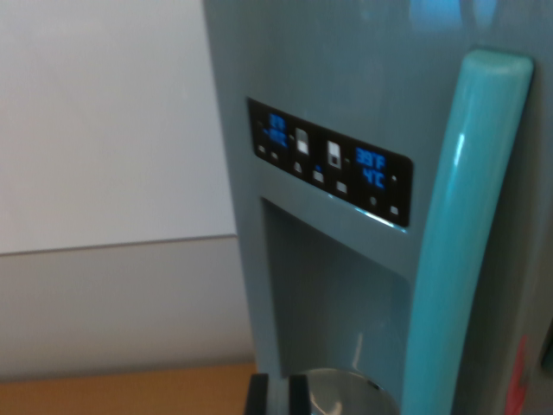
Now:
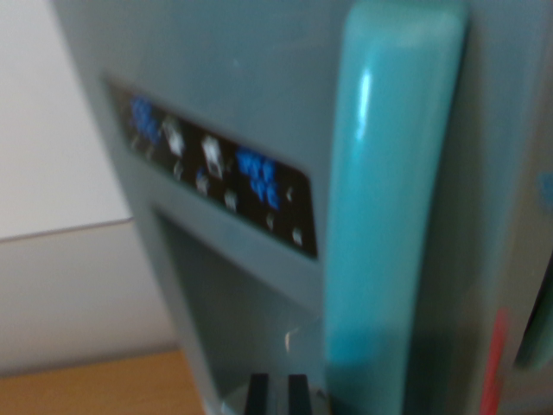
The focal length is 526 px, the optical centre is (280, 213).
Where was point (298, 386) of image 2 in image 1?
on the gripper
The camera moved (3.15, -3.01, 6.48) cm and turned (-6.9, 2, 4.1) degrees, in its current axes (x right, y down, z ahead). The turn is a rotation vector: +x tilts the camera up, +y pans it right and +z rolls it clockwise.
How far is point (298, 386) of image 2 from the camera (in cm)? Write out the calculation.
Match in image 1: it moves with the camera, so can't triangulate
Depth ≈ 13.9 cm
